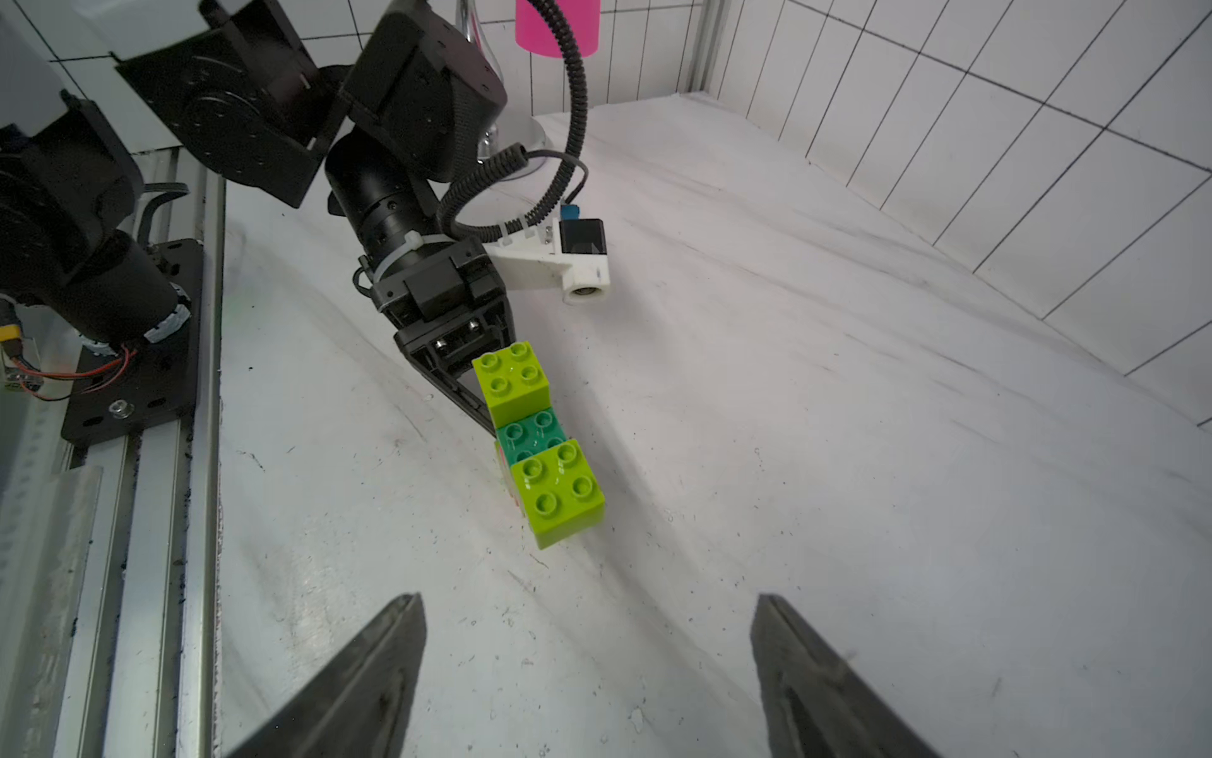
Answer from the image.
To fit around the lime brick @ [562, 496], the fingers should spread 3.1 centimeters.
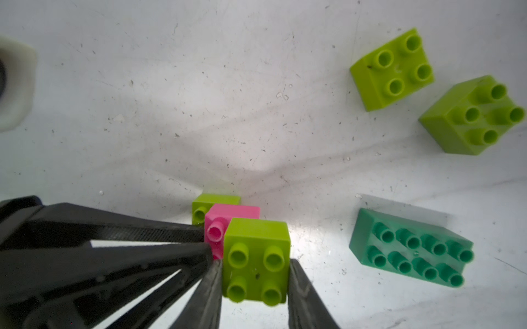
To fit around the lime square brick @ [257, 242], the fingers should spread 3.1 centimeters.
